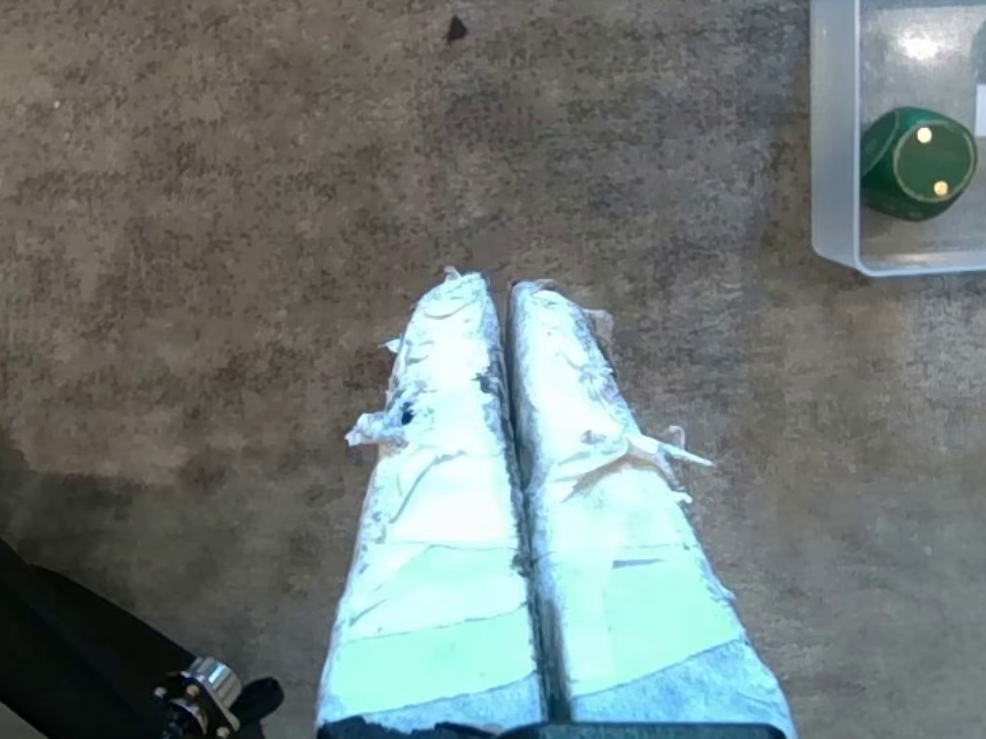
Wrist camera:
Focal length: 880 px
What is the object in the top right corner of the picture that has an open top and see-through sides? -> It is a clear plastic container.
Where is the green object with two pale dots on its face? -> In the clear plastic bin
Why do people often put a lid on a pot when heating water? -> A lid traps heat and steam, so the water boils sooner.
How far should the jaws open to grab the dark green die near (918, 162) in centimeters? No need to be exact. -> 6 cm
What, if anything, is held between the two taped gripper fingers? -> Nothing
